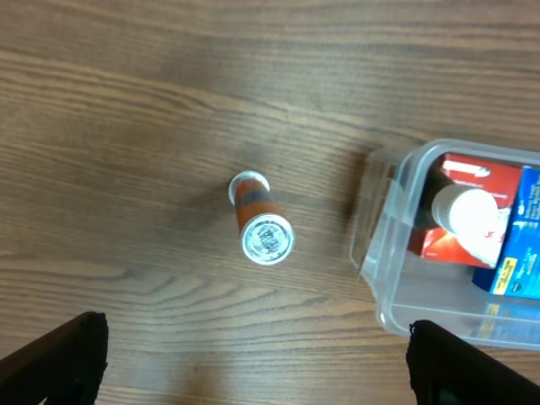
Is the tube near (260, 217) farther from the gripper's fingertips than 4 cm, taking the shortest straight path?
yes

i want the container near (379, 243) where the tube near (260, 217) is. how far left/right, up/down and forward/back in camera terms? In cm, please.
left: 8.7 cm, then up: 2.2 cm, then back: 8.2 cm

